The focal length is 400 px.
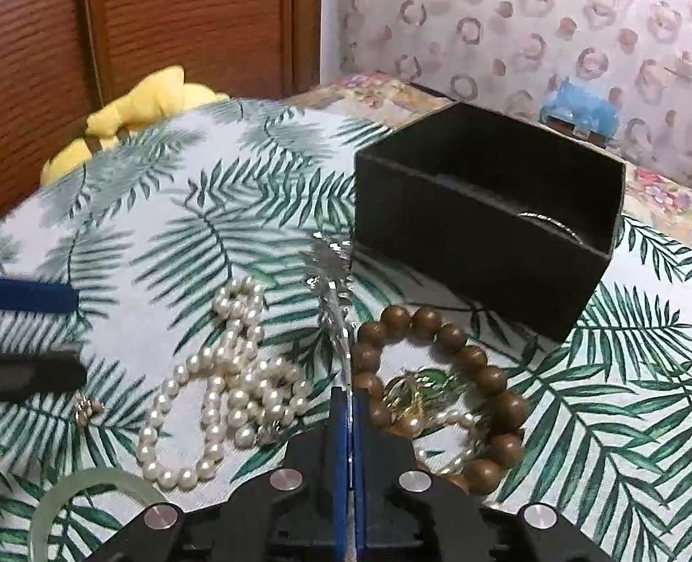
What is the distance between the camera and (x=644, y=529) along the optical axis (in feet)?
0.338

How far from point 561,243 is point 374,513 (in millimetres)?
127

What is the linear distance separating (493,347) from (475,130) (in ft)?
0.538

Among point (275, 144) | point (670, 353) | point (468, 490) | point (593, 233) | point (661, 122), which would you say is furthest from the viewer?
point (661, 122)

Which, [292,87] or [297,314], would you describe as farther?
[292,87]

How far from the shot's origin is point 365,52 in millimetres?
2039

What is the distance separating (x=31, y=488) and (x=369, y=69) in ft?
7.873

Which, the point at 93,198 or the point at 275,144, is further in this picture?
the point at 275,144

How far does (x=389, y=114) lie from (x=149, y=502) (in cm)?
126.3

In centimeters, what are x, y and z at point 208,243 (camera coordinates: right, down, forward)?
(-8.3, -2.3, 23.0)

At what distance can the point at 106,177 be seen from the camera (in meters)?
0.305

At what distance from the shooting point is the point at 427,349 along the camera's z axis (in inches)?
6.84

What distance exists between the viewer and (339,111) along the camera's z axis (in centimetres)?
114.0

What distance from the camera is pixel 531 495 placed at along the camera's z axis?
0.123 m

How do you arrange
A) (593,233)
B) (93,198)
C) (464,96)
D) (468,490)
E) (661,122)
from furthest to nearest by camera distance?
(464,96) → (661,122) → (93,198) → (593,233) → (468,490)

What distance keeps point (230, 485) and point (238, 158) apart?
0.261 metres

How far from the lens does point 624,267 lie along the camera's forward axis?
0.219m

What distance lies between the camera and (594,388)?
0.155 m

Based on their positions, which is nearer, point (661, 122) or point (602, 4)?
point (602, 4)

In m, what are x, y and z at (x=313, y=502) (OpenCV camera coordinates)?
(-0.007, 0.045, 0.073)

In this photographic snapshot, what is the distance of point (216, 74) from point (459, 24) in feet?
4.400

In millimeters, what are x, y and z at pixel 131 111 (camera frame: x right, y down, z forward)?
(-382, -310, 596)

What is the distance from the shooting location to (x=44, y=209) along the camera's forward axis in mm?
273
